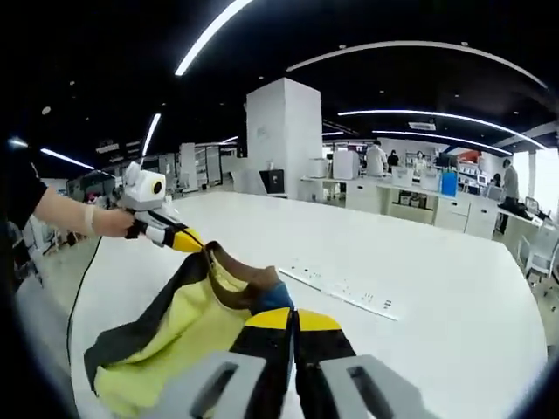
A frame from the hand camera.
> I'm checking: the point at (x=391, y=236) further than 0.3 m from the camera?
Yes
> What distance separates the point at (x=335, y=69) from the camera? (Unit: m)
2.29 m
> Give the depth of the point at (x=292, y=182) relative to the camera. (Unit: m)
2.94 m
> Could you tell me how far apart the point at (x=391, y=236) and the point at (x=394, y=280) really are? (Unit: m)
0.28 m
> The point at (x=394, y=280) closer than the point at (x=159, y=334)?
No
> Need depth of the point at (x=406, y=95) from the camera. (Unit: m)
2.72 m
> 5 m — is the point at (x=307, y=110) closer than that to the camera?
Yes
